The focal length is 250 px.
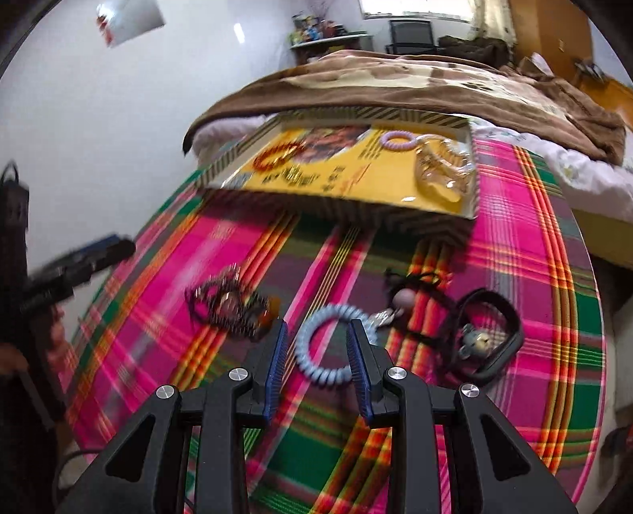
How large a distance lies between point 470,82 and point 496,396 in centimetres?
115.0

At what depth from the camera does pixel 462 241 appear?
0.167 meters

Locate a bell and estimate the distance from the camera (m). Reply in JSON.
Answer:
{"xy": [485, 338], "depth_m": 0.117}

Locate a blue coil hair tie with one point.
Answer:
[331, 341]

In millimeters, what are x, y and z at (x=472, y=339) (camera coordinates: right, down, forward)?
(93, 49, 120)

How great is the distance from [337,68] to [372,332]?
3.737 feet

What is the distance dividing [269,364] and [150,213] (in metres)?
1.486

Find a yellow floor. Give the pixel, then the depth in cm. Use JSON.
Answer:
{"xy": [357, 189], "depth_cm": 24.4}

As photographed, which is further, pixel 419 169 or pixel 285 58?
pixel 285 58

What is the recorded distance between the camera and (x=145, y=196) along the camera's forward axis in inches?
44.45

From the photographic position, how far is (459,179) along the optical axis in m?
0.188

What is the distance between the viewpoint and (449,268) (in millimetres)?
167

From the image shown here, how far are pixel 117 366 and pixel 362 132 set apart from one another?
0.436m

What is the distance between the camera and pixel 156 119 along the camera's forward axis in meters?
1.036

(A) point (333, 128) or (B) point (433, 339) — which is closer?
(B) point (433, 339)

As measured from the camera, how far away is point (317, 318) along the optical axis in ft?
0.533

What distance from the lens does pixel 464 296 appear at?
0.133 metres

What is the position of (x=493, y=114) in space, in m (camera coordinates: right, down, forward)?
(0.485, -0.399, 0.458)

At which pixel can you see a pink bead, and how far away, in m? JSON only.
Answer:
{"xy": [405, 297], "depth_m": 0.150}

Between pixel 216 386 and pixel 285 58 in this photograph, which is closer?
pixel 216 386

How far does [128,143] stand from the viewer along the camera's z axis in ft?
3.058
